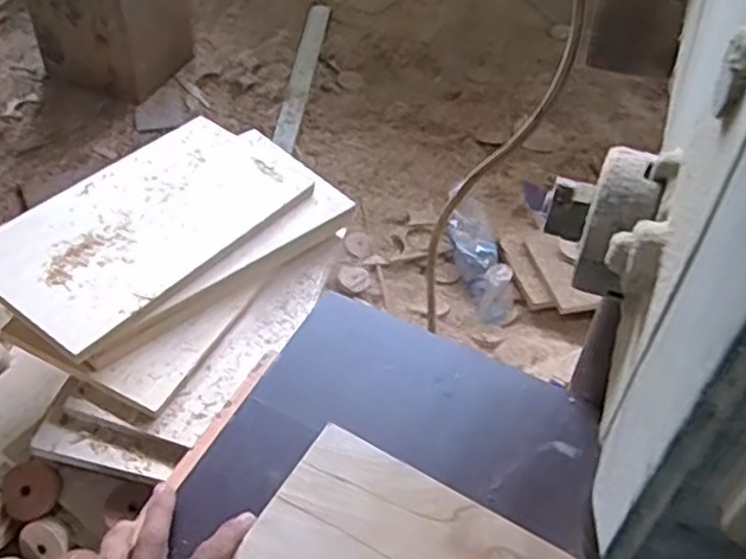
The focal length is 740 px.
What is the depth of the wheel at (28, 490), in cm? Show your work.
Edge pixels: (30, 458), (30, 522)
True size ≈ 7.1 cm
Size in the image = 522 - 458 = 64 px
Distance from the camera = focal length × true size / size in the image = 740 × 7.1 / 64 = 82.1 cm
